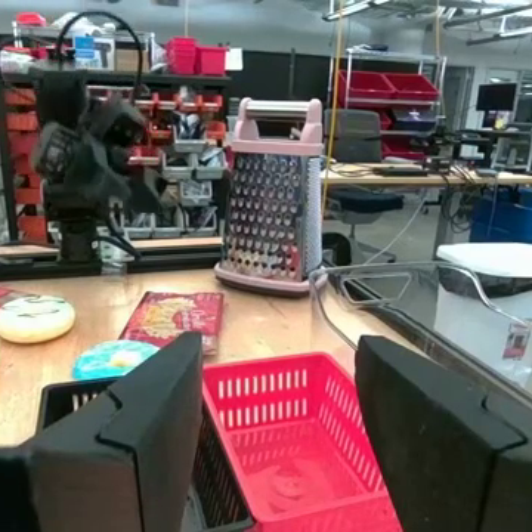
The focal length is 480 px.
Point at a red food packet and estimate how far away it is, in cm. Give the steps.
Location: (172, 315)
Opposite edges: (134, 312), (220, 324)
Apparent size = √((220 − 134)² + (324 − 312)²) = 87 px
True size ≈ 11.0 cm
Distance from the camera = focal length × true size / apparent size = 480 × 11.0 / 87 = 60.7 cm
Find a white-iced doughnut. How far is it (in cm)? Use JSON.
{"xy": [37, 316], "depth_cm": 51.5}
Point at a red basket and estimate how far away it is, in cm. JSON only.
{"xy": [282, 405], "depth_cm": 38.5}
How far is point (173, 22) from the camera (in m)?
4.477
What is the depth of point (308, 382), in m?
0.388
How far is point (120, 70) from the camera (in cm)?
225.0
